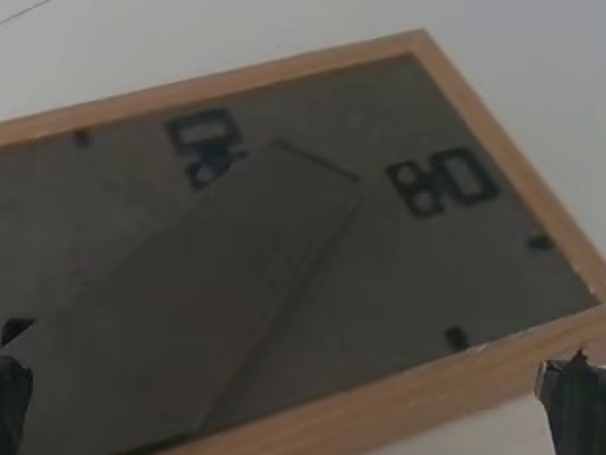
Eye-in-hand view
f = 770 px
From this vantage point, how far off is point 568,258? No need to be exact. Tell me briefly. Point 568,258 sits 19 centimeters from the camera.
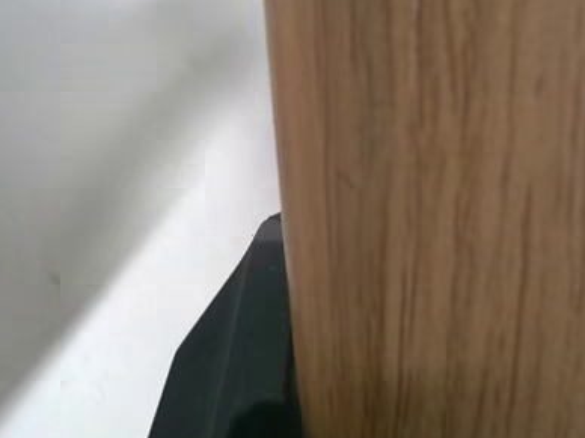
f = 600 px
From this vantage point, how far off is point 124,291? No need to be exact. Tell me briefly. Point 124,291 sits 19 centimeters from the camera.
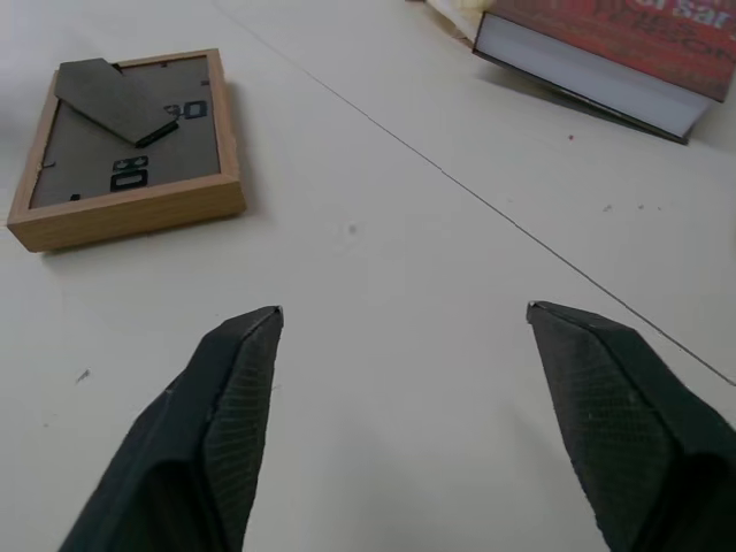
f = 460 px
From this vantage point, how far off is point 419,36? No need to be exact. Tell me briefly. Point 419,36 sits 39 centimeters from the camera.
